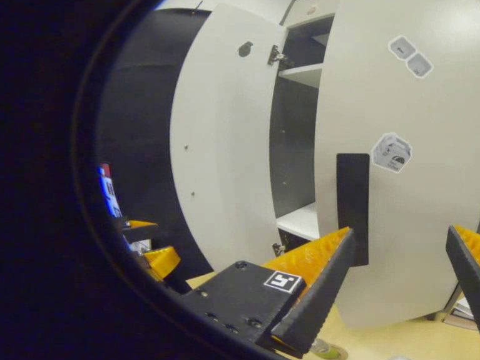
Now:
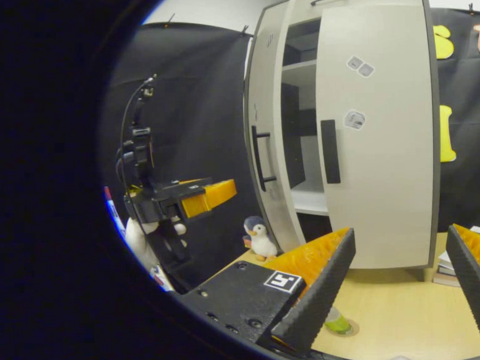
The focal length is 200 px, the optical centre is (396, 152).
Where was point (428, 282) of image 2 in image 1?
[437, 321]
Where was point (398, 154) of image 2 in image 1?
[441, 202]
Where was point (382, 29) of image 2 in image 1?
[435, 27]
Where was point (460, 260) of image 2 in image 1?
on the gripper
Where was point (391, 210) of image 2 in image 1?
[417, 263]
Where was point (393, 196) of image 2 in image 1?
[423, 250]
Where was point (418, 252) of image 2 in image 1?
[437, 305]
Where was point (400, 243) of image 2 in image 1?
[419, 296]
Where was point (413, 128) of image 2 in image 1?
[467, 168]
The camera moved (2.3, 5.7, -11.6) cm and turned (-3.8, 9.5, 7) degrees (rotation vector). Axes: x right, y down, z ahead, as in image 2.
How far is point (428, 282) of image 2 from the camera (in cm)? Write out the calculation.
Same point in image 1: (437, 321)
Lens distortion: too large to triangulate
Depth by eye: about 52.1 cm
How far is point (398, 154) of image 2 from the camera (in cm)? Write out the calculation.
Same point in image 1: (441, 202)
Lens distortion: too large to triangulate
Depth by eye: about 43.0 cm
